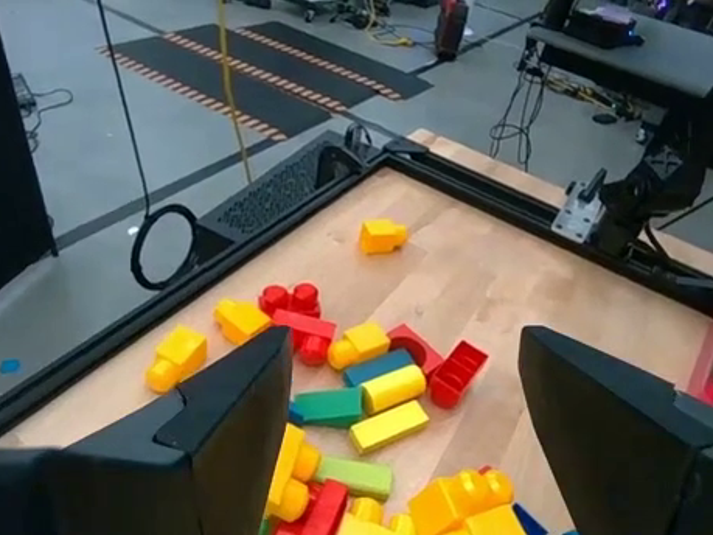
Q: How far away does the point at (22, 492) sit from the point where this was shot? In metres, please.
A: The range from the camera to the point at (22, 492) is 0.04 metres.
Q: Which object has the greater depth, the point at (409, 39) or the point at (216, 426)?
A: In this photo, of the point at (409, 39) and the point at (216, 426), the more distant one is the point at (409, 39).
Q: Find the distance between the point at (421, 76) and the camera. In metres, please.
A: The distance from the camera to the point at (421, 76) is 3.44 metres.
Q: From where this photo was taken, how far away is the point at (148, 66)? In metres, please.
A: Seen from the camera, the point at (148, 66) lies at a depth of 2.87 metres.
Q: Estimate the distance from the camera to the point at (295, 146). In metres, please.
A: The camera is separated from the point at (295, 146) by 2.47 metres.
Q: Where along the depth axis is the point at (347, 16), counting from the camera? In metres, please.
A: The distance from the camera to the point at (347, 16) is 4.16 metres.
